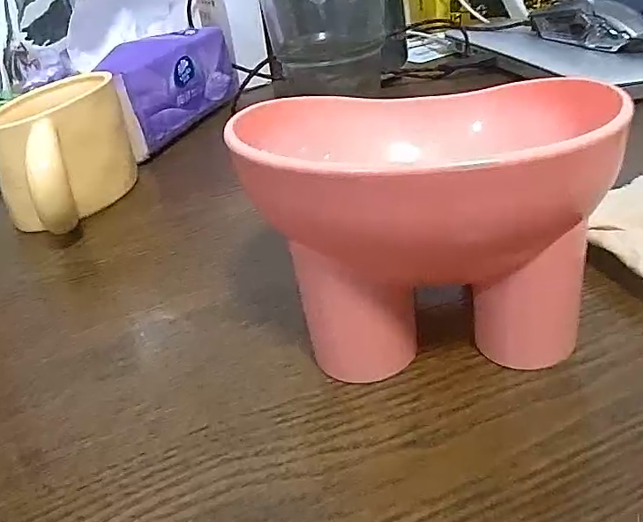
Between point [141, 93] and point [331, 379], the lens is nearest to point [331, 379].
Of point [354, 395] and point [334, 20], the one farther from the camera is point [334, 20].
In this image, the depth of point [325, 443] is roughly 212 mm.
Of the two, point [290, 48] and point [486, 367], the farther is point [290, 48].
